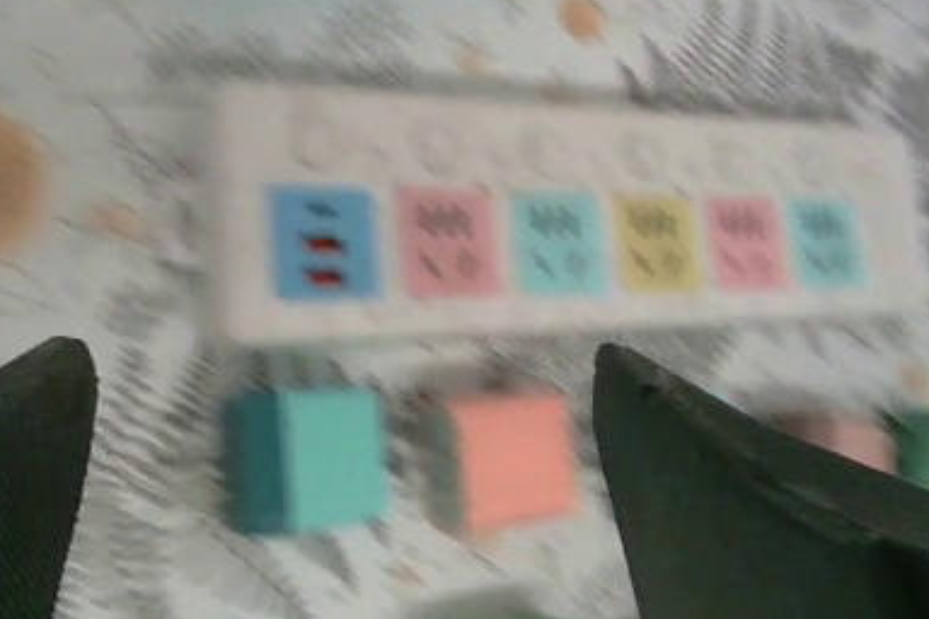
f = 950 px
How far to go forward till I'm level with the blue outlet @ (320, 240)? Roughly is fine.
10 centimeters
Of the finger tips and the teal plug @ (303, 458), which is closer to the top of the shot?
The finger tips
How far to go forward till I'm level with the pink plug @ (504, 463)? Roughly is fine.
6 centimeters
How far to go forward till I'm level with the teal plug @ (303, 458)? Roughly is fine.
5 centimeters
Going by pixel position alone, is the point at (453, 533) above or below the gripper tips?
Below
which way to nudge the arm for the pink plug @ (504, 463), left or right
Right
